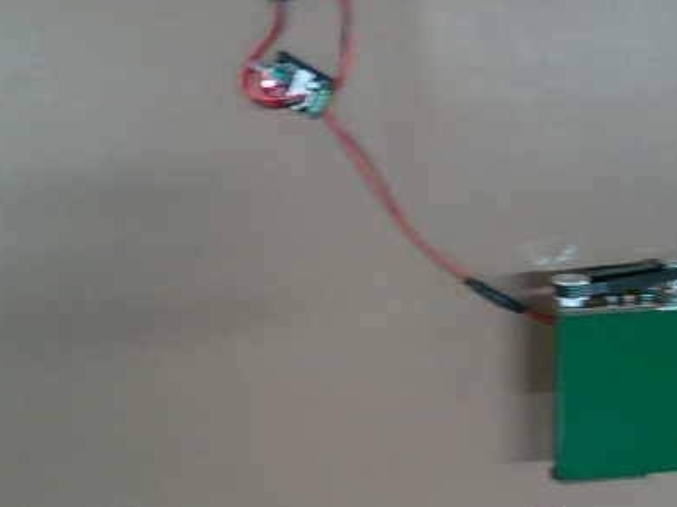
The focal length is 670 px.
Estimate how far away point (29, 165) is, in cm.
54.0
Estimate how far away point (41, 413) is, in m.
0.60
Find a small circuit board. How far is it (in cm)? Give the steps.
Pixel: (288, 79)
Edges: (262, 66), (326, 102)
Size in the image = sqrt((326 - 262)**2 + (102 - 66)**2) = 73 px
True size ~ 5.7 cm
Distance = focal length * true size / size in the image = 670 * 5.7 / 73 = 52.3 cm
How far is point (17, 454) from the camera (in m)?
0.61
